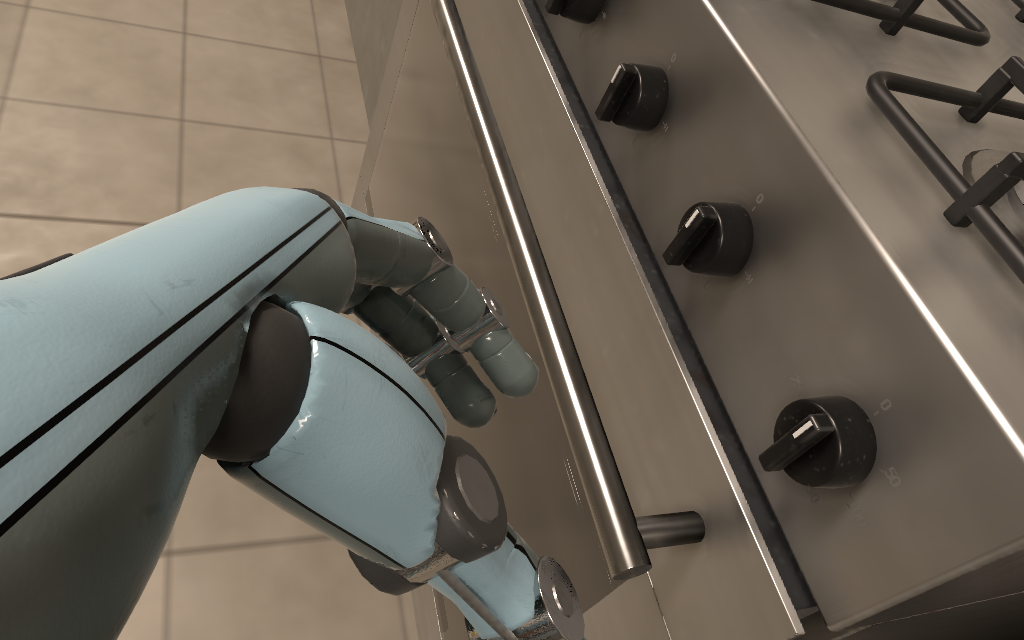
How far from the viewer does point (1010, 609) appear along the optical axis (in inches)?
18.71

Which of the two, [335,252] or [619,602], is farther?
[619,602]

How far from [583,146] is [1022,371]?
32.0cm

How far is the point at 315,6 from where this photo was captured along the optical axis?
6.170ft

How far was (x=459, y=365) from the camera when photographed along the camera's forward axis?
238 millimetres

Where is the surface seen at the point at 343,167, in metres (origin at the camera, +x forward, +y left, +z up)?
(1.537, 0.359, 0.325)

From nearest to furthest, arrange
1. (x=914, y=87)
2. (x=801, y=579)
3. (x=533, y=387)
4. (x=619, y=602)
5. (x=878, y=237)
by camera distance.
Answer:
1. (x=533, y=387)
2. (x=878, y=237)
3. (x=801, y=579)
4. (x=914, y=87)
5. (x=619, y=602)

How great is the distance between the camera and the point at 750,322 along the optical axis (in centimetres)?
38.8

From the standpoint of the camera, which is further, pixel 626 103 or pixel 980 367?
pixel 626 103

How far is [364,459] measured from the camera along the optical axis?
11.0 cm

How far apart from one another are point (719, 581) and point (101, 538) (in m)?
0.373

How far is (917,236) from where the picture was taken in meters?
0.334

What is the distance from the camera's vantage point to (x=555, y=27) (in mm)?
602

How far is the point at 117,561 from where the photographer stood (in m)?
0.066

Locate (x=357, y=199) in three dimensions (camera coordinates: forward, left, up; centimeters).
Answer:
(121.8, 26.1, 20.3)

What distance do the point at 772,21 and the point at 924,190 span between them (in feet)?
0.486

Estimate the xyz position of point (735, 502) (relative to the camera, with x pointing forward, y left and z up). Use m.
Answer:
(0.375, -0.116, -0.095)

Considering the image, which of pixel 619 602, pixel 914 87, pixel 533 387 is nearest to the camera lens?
pixel 533 387

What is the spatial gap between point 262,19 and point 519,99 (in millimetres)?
1400

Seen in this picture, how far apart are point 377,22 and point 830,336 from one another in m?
1.264

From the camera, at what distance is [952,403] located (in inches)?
11.23

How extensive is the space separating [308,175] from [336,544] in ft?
2.567
